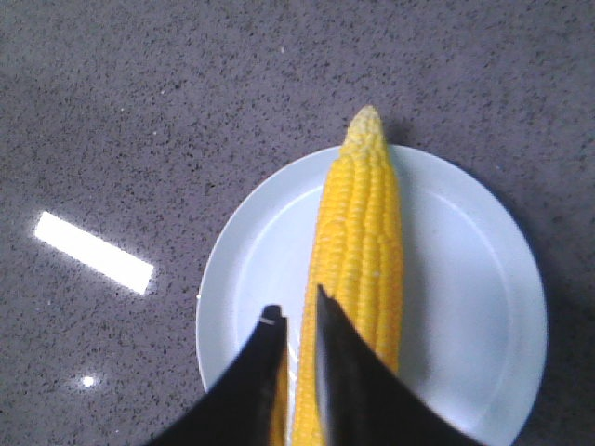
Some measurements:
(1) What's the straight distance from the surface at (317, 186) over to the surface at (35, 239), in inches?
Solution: about 9.9 in
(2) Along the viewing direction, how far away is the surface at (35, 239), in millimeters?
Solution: about 377 mm
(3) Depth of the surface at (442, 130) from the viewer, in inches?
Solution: about 10.2 in
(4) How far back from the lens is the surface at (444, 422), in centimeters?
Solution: about 6.5 cm
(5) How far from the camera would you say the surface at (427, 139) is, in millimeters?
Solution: about 261 mm
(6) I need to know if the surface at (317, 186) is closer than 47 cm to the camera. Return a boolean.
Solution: true
